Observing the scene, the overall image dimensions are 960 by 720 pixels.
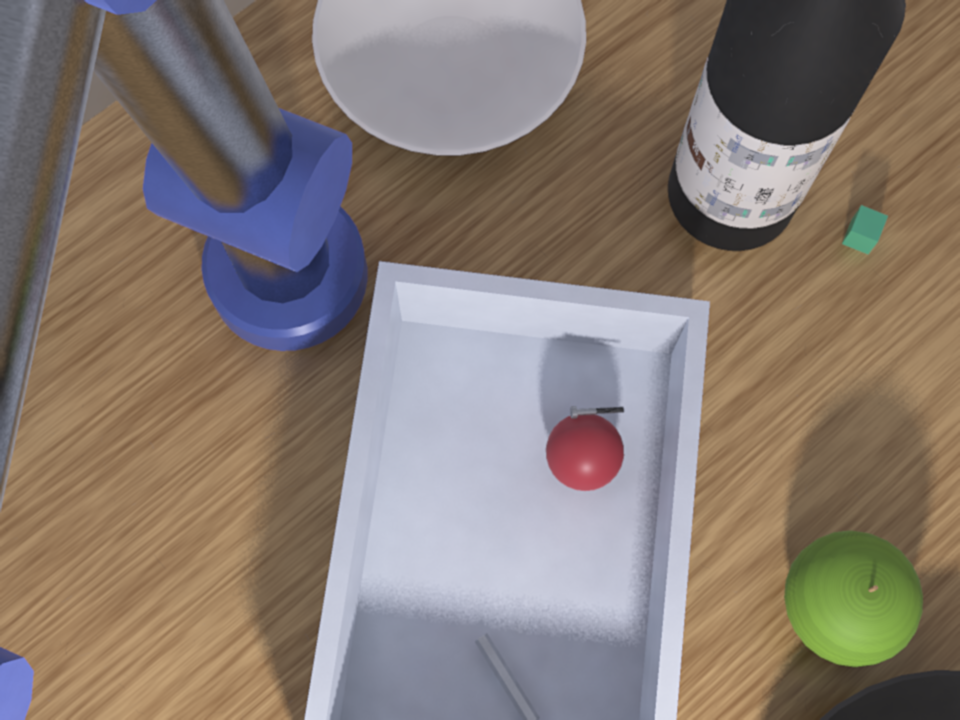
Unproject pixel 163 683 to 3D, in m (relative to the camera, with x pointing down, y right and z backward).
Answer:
(0.195, -0.191, -0.781)

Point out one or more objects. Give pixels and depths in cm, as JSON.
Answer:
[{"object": "bowl", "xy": [449, 67], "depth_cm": 90.2}, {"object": "ball", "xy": [585, 452], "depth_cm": 77.3}]

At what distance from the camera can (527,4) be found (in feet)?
2.959

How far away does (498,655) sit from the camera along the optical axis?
77.7 centimetres

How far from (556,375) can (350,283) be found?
0.475 ft

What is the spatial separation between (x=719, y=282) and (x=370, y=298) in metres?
0.232

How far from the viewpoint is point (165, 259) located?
863 millimetres

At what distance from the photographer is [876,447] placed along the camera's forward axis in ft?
2.710

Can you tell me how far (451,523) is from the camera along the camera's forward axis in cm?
80.7

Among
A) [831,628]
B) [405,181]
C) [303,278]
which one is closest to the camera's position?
[831,628]

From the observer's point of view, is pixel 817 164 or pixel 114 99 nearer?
pixel 817 164

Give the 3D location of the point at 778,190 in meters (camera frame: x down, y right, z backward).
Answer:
(-0.101, 0.179, -0.775)

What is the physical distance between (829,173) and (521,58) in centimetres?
22.6

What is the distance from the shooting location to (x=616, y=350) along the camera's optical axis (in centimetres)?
84.2

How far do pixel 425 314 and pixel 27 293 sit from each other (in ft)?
1.363

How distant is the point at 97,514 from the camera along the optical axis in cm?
81.1

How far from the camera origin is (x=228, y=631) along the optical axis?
79.0 centimetres

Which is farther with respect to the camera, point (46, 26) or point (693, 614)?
point (693, 614)
